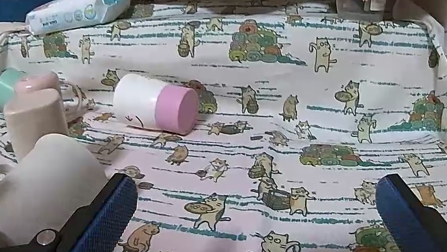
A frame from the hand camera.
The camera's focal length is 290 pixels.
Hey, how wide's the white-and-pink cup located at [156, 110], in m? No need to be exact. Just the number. 0.07
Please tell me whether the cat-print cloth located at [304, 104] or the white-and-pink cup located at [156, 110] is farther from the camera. cat-print cloth
